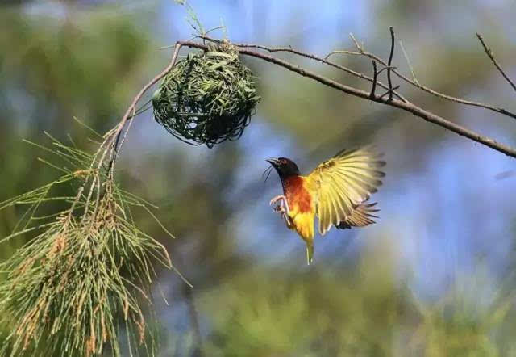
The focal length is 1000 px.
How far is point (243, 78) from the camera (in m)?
1.228
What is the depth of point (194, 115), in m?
1.201
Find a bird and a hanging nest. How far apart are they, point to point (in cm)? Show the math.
Bird: at (329, 193), depth ≈ 124.9 cm
Hanging nest: at (207, 97), depth ≈ 118.9 cm
Difference in the image plane ≈ 18.8 cm
Depth difference = 124.9 - 118.9 = 6.0 cm
Straight-line distance = √(difference in the image plane² + depth difference²) = √(18.8² + 6.0²) = 19.7 cm
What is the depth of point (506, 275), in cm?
161.9
